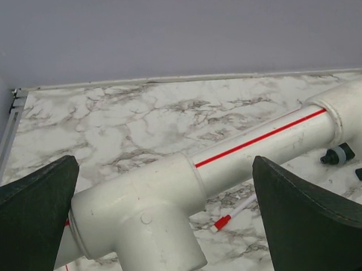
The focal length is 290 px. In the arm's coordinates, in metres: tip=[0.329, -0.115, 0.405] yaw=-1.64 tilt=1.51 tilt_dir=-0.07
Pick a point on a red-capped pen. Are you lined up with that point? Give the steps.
Red-capped pen: pixel (234, 214)
Where the gripper would land if it went straight down: (165, 163)
Gap right in the image ≈ 0.109 m
Gap up in the image ≈ 0.110 m (measured in the arm's xy plane; from this camera angle, the point appears below the landing spot)
Image right, in the arm's axes = (cos(yaw), sin(yaw)) = (cos(-1.64), sin(-1.64)) = (-0.069, -0.998)
Image up, in the arm's axes = (-sin(yaw), cos(yaw)) = (0.998, -0.069)
Move = gap right × image right + gap up × image up = 0.109 × (-0.069, -0.998) + 0.110 × (0.998, -0.069) = (0.102, -0.116) m
Target = tip + move = (0.329, -0.115) + (0.102, -0.116) = (0.431, -0.231) m
Length of the move = √(0.102² + (-0.116)²) = 0.154 m
Lined up (within 0.02 m)? 0.154 ≥ 0.02, so no
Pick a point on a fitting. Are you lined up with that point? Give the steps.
Fitting: pixel (142, 220)
Where the gripper would land if it went straight down: (165, 163)
Gap right in the image ≈ -0.009 m
Gap up in the image ≈ -0.030 m
Image right, in the arm's axes = (cos(yaw), sin(yaw)) = (cos(-1.64), sin(-1.64)) = (-0.069, -0.998)
Image up, in the arm's axes = (-sin(yaw), cos(yaw)) = (0.998, -0.069)
Move = gap right × image right + gap up × image up = -0.009 × (-0.069, -0.998) + (-0.030) × (0.998, -0.069) = (-0.029, 0.011) m
Target = tip + move = (0.329, -0.115) + (-0.029, 0.011) = (0.300, -0.104) m
Length of the move = √((-0.029)² + 0.011²) = 0.031 m
Lined up (within 0.02 m)? 0.031 ≥ 0.02, so no
